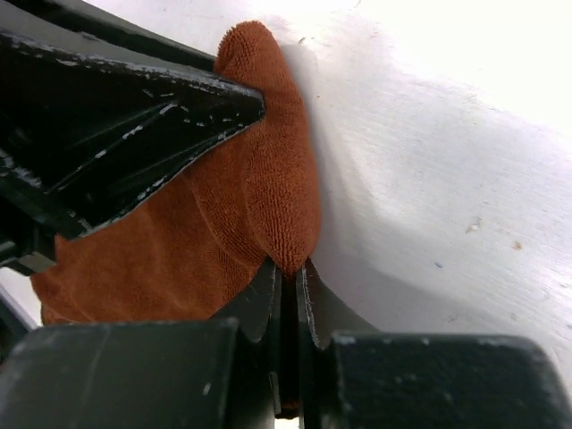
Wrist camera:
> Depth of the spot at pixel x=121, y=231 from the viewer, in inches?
7.9 in
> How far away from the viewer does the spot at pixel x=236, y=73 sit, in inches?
5.5 in
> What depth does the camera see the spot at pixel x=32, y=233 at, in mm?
111 mm
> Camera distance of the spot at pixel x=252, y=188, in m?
0.136 m
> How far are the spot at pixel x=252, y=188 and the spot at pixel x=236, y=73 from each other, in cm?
4.6 cm
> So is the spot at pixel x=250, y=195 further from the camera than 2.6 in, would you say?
yes
